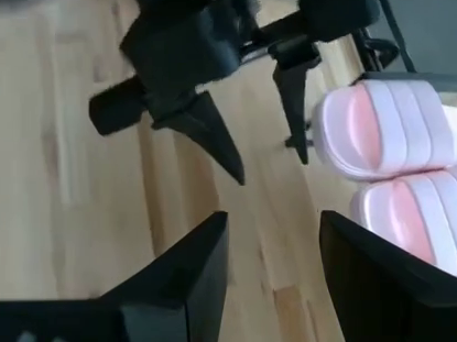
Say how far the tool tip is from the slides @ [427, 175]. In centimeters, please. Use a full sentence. Right now, the slides @ [427, 175] are 26 cm from the gripper tips.
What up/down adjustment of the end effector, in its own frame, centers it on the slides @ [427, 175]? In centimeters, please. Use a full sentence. For the arm to point straight at the slides @ [427, 175], its up/down shift in the tool frame is 7 cm down.
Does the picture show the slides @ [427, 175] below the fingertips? No.
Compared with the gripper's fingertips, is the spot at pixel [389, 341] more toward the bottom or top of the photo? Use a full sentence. The spot at pixel [389, 341] is closer to the bottom edge than the gripper's fingertips.
